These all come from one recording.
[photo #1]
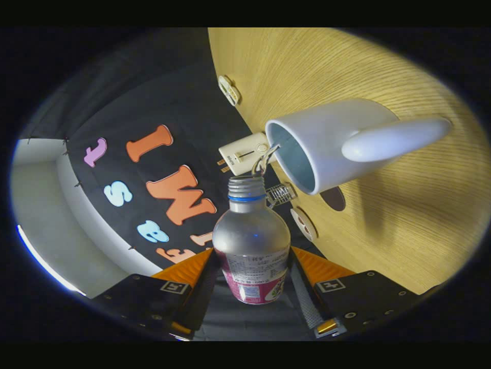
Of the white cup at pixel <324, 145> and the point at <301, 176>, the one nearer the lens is the white cup at pixel <324, 145>.
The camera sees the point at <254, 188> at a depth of 11.5 centimetres.
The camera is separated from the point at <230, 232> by 11.2 centimetres.
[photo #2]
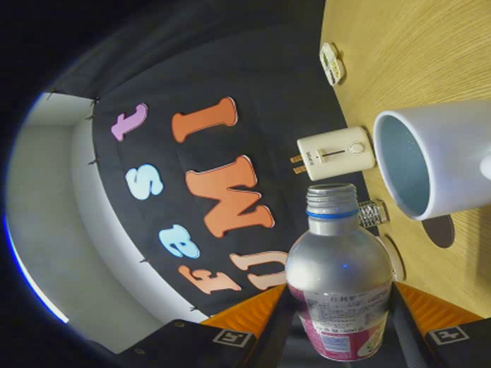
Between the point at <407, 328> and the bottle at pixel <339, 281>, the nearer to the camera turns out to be the point at <407, 328>.
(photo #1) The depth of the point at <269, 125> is 10.8 centimetres.
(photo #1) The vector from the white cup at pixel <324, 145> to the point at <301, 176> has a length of 4.8 centimetres.
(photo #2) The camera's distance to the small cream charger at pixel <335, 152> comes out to 35.9 centimetres.
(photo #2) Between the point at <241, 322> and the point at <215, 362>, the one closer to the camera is the point at <215, 362>.
